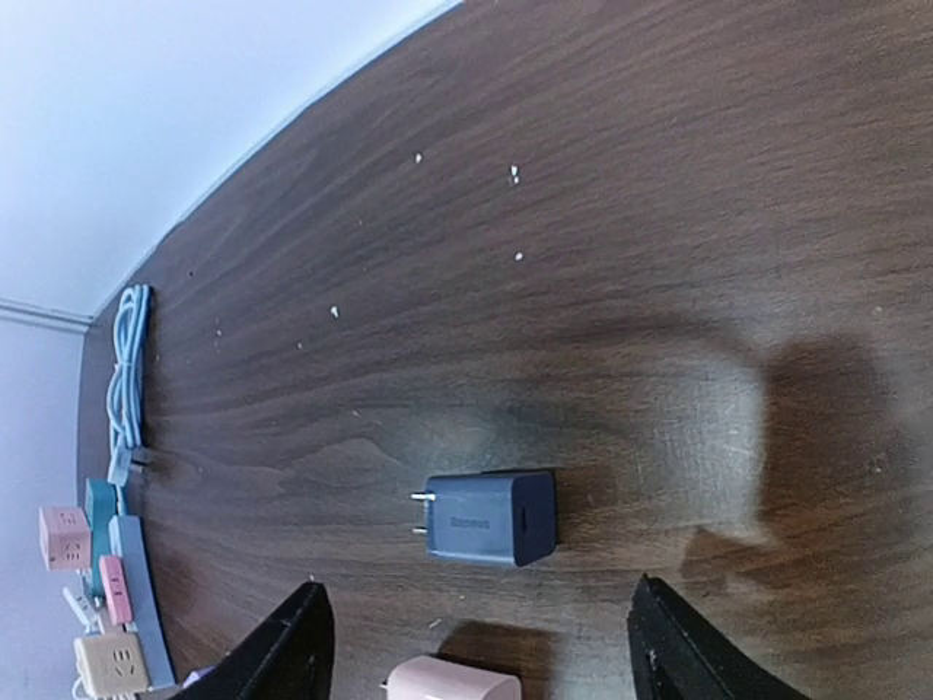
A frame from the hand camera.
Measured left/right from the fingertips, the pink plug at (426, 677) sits 1.9 centimeters to the left.
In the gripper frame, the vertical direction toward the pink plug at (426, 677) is down.
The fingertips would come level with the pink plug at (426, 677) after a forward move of 2.7 centimeters.
